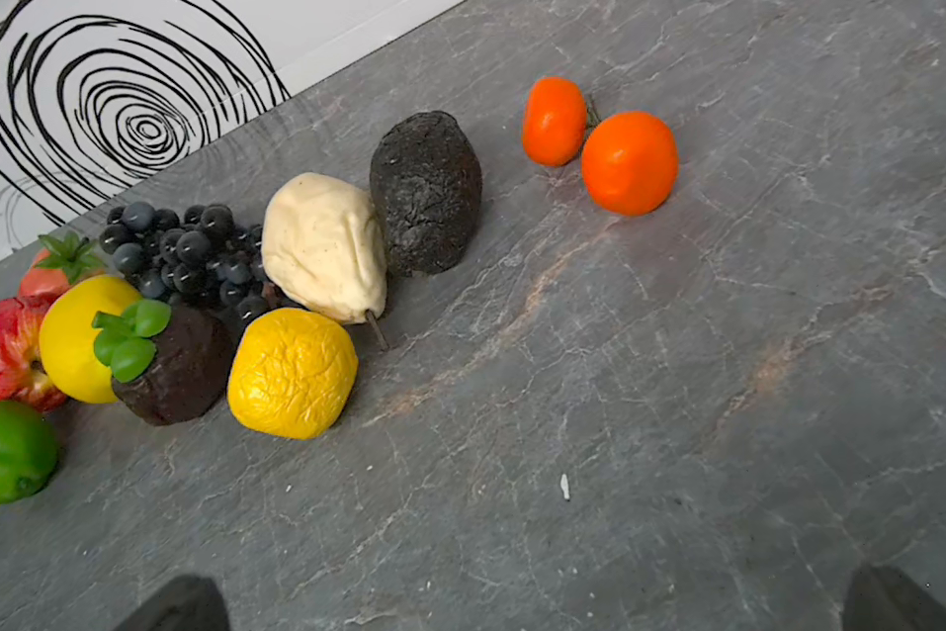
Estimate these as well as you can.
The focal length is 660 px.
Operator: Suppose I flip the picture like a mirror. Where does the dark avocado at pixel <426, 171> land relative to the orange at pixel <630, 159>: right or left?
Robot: right
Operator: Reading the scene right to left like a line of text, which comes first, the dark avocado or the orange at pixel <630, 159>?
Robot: the orange
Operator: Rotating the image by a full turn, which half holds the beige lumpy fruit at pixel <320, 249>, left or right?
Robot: left
